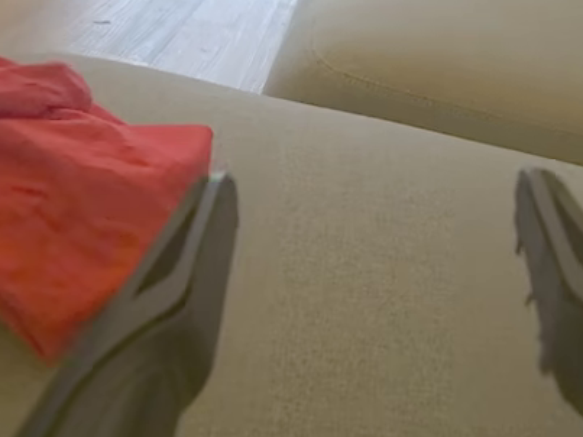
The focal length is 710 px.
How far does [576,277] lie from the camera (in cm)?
7.9

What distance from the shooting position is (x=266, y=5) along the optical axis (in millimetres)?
1939

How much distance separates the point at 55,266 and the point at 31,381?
4.3 centimetres

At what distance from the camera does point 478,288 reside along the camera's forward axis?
371 mm

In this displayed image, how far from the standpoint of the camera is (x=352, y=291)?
35.2 centimetres

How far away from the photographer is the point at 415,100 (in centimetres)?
73.7

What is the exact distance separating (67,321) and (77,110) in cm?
10.4

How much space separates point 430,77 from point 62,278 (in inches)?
21.50

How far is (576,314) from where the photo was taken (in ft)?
0.251

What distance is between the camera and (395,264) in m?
0.375

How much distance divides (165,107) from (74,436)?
1.412 feet

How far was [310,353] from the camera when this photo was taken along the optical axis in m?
0.315

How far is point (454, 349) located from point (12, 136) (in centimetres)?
21.3

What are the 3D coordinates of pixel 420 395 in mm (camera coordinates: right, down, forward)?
(55, 75, 307)

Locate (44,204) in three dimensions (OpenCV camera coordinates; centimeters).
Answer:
(-9.7, -0.6, 29.4)

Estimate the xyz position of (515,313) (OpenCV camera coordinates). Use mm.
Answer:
(115, 48, 360)

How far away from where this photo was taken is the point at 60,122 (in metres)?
0.319
